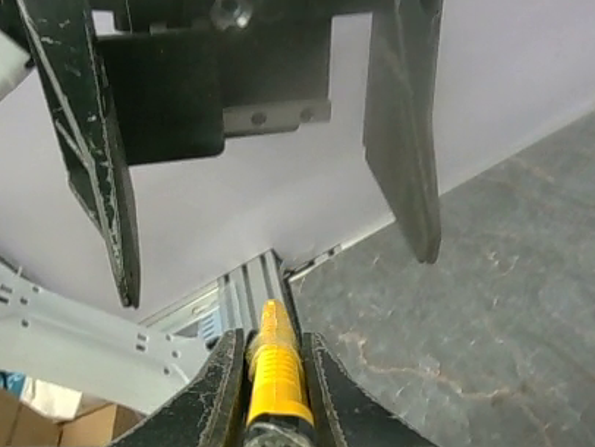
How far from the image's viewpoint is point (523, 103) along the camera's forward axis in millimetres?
740

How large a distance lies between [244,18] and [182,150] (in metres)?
0.054

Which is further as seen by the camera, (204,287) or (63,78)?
(204,287)

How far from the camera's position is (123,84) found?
20.5 centimetres

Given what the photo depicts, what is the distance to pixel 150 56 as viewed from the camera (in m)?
0.202

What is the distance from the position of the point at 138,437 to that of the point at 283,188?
0.679m

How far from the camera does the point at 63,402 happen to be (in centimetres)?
67.1

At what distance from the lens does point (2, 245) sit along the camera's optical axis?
716mm

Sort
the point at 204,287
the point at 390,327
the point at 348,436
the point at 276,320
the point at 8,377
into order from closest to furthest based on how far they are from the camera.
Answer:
the point at 348,436 < the point at 276,320 < the point at 390,327 < the point at 8,377 < the point at 204,287

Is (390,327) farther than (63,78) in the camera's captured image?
Yes

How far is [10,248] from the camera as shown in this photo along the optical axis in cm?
72.1

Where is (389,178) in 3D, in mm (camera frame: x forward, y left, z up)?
(200, -31, 15)

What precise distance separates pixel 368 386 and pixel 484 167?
31.5 cm

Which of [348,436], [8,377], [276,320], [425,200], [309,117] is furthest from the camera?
[8,377]

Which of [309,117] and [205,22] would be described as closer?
[205,22]

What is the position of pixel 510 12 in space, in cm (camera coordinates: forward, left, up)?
(67.3, -24.3, 23.9)

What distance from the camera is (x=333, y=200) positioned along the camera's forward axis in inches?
30.62

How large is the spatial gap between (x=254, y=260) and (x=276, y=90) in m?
0.588

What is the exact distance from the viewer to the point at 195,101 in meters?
0.216

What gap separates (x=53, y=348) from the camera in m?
0.391

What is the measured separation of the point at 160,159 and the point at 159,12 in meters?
0.053

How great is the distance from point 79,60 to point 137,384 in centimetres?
31.3

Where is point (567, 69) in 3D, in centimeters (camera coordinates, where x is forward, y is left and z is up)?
(72.5, -33.4, 18.9)
